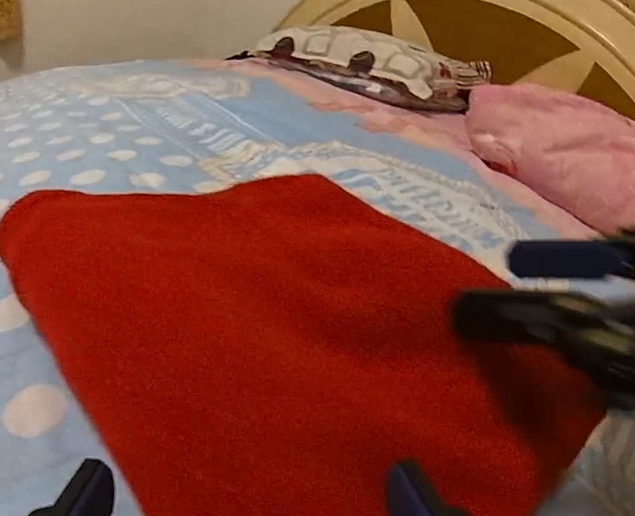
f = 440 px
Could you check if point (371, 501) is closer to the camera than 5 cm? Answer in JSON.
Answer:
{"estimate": false}
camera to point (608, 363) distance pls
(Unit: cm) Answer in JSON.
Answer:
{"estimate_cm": 10.6}
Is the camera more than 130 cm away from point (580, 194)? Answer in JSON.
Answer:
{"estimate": false}
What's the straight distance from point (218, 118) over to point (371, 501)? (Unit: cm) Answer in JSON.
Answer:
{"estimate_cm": 54.2}
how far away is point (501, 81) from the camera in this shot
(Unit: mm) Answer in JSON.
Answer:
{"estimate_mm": 1080}
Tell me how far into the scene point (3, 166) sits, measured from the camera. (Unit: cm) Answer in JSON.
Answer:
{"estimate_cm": 35.8}
